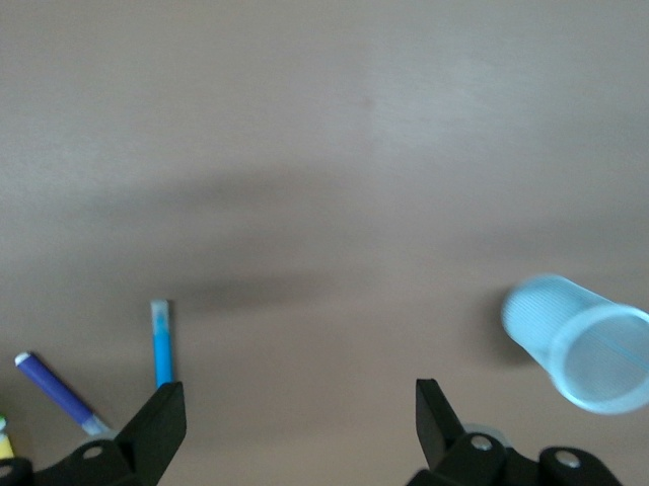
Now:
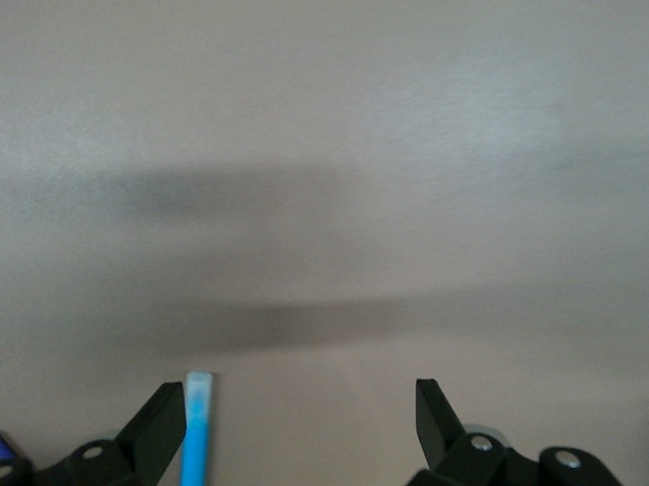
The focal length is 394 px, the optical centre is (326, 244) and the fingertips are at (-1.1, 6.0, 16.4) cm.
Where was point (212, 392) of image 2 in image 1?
[170, 312]
